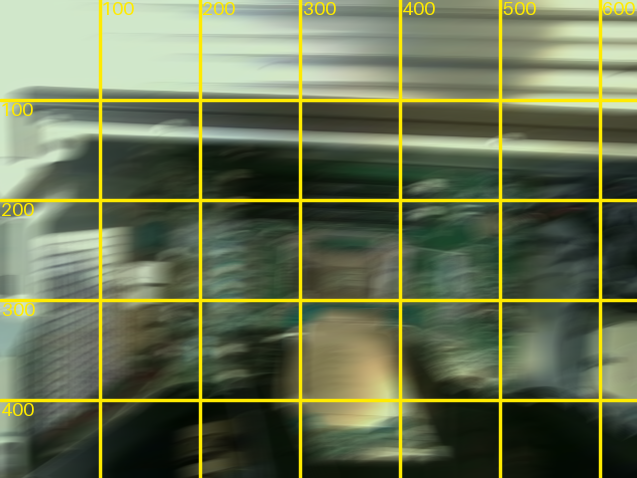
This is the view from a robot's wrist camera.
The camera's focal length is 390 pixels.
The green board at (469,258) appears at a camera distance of 31.5 cm.
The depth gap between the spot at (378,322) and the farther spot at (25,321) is 4.4 cm.
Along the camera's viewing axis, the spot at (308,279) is 31.8 cm out.
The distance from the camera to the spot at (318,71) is 15.9 cm.
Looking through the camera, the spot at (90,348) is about 24.7 cm away.
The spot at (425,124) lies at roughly 16.0 cm from the camera.
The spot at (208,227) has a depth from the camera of 32.0 cm.
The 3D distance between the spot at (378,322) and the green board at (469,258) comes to 20.0 cm.
